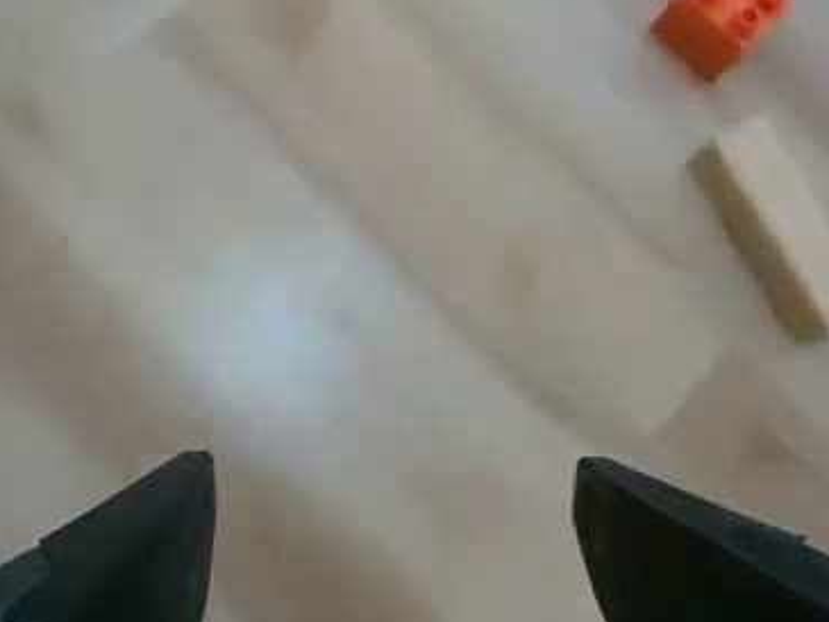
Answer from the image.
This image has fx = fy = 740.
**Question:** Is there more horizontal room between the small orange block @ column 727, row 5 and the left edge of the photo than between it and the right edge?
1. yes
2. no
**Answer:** 1

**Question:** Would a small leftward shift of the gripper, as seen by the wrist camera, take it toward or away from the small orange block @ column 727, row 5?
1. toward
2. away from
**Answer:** 2

